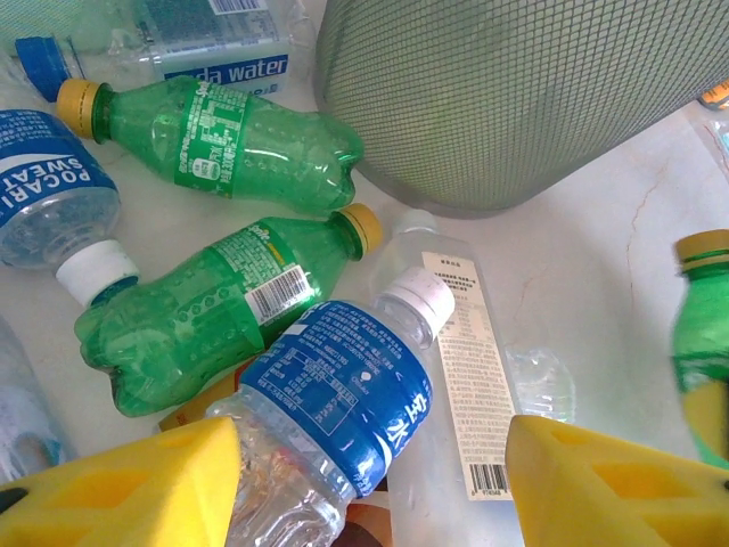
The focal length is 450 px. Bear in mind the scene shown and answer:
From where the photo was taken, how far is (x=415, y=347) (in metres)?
0.168

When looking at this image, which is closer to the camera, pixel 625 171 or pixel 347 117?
pixel 347 117

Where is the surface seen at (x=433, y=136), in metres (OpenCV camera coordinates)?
(0.039, -0.077, 0.254)

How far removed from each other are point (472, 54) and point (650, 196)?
0.303m

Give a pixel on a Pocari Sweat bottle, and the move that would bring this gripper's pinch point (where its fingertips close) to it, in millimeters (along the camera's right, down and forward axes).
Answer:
[46, 198], offset (-142, -67, 101)

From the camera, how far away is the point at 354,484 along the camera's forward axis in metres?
0.147

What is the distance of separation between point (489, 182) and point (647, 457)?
23.3cm

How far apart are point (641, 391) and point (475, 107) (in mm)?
257

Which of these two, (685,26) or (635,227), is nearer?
(685,26)

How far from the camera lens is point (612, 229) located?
38.1 cm

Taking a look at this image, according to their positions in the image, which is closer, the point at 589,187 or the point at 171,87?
the point at 171,87

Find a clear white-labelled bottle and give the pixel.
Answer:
[461,388]

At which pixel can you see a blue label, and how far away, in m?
[343, 399], 0.147 m

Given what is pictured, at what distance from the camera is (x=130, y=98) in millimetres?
234

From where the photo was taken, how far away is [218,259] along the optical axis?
0.687ft

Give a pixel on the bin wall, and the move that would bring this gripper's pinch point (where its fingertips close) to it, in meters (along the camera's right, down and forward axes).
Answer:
(514,101), offset (0.069, -0.116, 0.119)

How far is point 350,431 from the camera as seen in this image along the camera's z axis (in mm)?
144

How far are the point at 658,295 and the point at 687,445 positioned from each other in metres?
0.117

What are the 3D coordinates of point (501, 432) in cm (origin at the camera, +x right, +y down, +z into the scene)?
(5.8, 6.8, 19.1)

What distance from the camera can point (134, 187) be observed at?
0.266 m

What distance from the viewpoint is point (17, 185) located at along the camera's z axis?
0.191 metres
